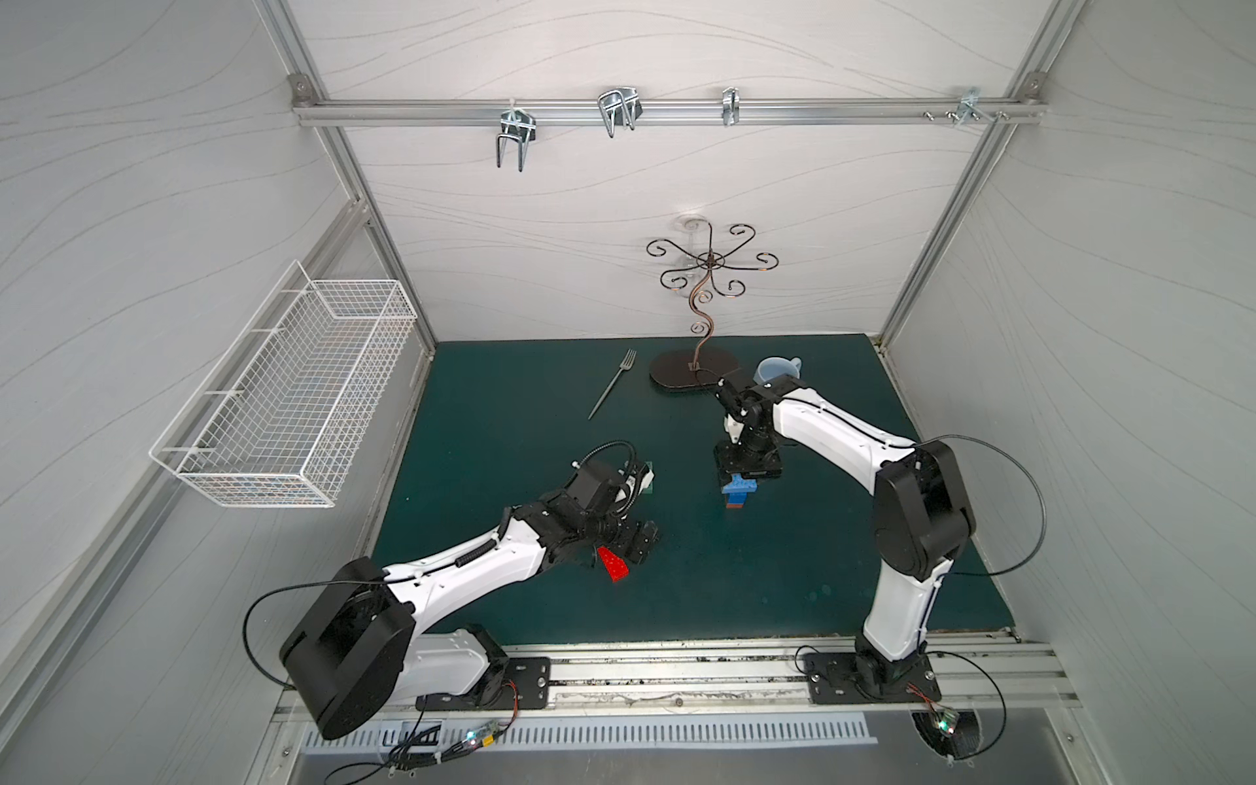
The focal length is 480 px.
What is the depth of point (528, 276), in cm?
112.7
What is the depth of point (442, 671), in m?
0.561
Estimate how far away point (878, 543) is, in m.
0.544
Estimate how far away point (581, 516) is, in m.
0.653
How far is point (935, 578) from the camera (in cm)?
55.2
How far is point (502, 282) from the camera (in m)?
1.137
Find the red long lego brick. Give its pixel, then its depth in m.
(617, 568), 0.856 m
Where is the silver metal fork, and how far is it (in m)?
(630, 356), 1.190 m
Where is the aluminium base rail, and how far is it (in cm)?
(985, 677), 68.0 cm
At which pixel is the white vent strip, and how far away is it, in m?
(670, 725), 0.722 m
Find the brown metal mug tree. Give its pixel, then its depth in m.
(684, 369), 1.169 m
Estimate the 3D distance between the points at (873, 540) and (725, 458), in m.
0.300
